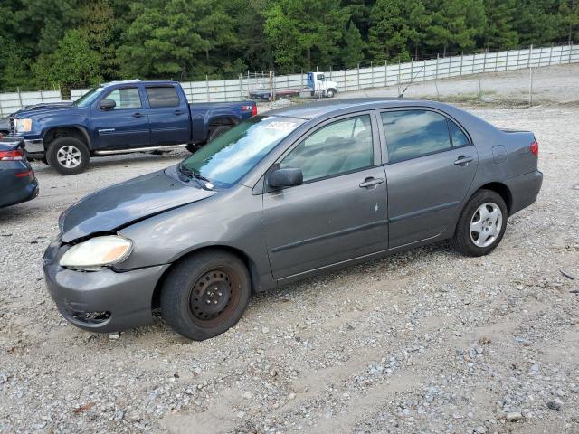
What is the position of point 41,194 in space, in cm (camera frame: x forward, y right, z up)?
(891, -419, 37)

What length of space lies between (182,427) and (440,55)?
75.7 m

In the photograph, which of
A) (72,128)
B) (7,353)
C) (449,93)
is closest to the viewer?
(7,353)

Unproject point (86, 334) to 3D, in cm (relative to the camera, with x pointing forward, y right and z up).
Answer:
(402, -154, -90)

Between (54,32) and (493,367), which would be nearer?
(493,367)

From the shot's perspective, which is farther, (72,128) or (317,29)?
(317,29)

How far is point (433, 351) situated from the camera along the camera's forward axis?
3629 millimetres

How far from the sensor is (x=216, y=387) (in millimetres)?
3332

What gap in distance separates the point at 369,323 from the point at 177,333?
1.44 metres

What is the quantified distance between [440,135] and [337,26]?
60.7 meters

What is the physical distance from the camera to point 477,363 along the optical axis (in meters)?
3.45

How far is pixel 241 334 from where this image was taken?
3920mm

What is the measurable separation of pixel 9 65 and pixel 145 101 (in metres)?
50.0

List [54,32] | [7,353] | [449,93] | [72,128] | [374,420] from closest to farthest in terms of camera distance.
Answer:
1. [374,420]
2. [7,353]
3. [72,128]
4. [449,93]
5. [54,32]

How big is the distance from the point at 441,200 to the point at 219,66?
57.8 meters

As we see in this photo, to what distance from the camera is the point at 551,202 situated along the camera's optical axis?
7043mm

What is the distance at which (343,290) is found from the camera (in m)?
4.62

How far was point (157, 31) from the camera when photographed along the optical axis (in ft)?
166

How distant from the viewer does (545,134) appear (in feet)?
42.8

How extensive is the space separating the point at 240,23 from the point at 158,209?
63370 mm

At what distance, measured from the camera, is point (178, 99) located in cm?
1165

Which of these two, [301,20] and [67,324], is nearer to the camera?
[67,324]

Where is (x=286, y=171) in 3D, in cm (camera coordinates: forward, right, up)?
(384, -2, 33)
